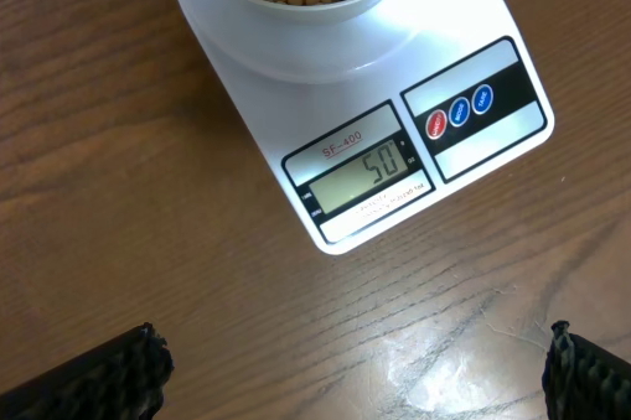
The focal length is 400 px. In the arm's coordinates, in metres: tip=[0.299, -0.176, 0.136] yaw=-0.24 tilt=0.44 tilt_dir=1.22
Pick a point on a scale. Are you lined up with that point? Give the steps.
Scale: pixel (391, 102)
Where the gripper would land: (346, 265)
Error right in the image ~ 0.023 m
Error up in the image ~ 0.091 m
Image right, in the arm's axes = (cos(yaw), sin(yaw)) = (cos(-0.24), sin(-0.24)) = (0.971, -0.238)
Image up, in the arm's axes = (-sin(yaw), cos(yaw)) = (0.238, 0.971)
Move = error right * image right + error up * image up = 0.023 * (0.971, -0.238) + 0.091 * (0.238, 0.971) = (0.044, 0.083) m
New position = tip + move = (0.299, -0.176) + (0.044, 0.083) = (0.343, -0.093) m
Length of the move = sqrt(0.044**2 + 0.083**2) = 0.094 m
Lined up (within 0.02 m)? 0.094 >= 0.02, so no
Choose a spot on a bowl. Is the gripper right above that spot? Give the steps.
Bowl: pixel (325, 14)
Where the gripper would land: (346, 265)
Error right in the image ~ -0.010 m
Error up in the image ~ 0.118 m
Image right, in the arm's axes = (cos(yaw), sin(yaw)) = (cos(-0.24), sin(-0.24)) = (0.971, -0.238)
Image up, in the arm's axes = (-sin(yaw), cos(yaw)) = (0.238, 0.971)
Move = error right * image right + error up * image up = -0.010 * (0.971, -0.238) + 0.118 * (0.238, 0.971) = (0.018, 0.117) m
New position = tip + move = (0.299, -0.176) + (0.018, 0.117) = (0.317, -0.059) m
Length of the move = sqrt(0.018**2 + 0.117**2) = 0.118 m
Lined up (within 0.02 m)? 0.118 >= 0.02, so no
